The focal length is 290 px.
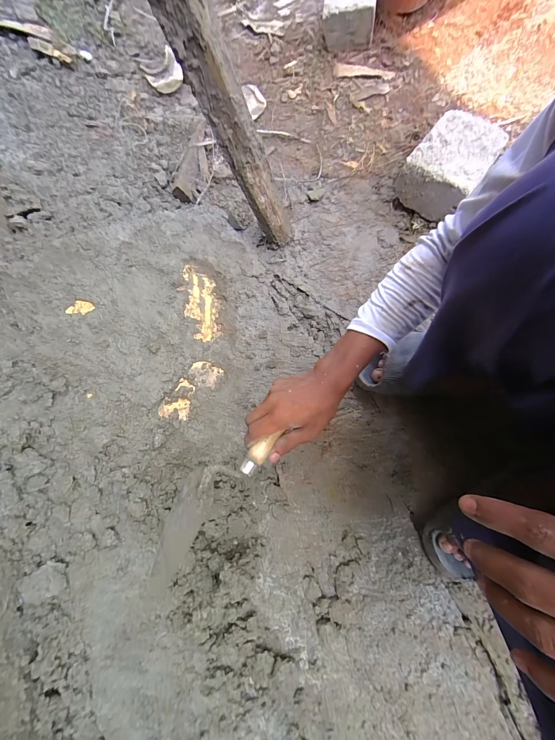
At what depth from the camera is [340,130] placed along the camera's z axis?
779mm

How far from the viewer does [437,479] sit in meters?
0.54

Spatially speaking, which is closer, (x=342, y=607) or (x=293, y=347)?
(x=342, y=607)

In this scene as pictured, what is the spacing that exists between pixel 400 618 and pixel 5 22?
1.93 meters

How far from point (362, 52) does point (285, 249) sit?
675 mm

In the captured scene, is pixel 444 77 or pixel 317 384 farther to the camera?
pixel 444 77

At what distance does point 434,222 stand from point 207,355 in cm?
59.2

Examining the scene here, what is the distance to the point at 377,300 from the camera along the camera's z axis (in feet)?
1.27

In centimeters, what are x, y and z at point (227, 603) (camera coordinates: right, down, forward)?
(-6.3, 29.7, 36.6)

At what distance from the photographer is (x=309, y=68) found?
0.85m

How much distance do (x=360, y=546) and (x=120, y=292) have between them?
628 mm

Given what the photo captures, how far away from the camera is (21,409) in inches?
18.15

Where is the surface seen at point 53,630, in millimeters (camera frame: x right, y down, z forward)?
(-295, 342, 380)

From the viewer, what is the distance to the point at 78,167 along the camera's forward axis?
72.7 cm

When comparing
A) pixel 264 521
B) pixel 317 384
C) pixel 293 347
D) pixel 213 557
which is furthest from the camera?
pixel 293 347

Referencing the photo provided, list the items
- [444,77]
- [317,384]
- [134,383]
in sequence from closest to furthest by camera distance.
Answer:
[317,384] < [134,383] < [444,77]

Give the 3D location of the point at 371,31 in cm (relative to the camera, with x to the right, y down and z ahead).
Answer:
(26.4, -94.6, 80.6)

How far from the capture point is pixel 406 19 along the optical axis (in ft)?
2.69

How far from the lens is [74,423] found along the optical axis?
46.9 centimetres

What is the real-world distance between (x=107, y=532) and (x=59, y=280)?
45.8 cm

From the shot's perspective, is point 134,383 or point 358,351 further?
point 134,383

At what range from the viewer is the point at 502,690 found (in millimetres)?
433

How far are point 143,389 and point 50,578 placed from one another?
283 millimetres
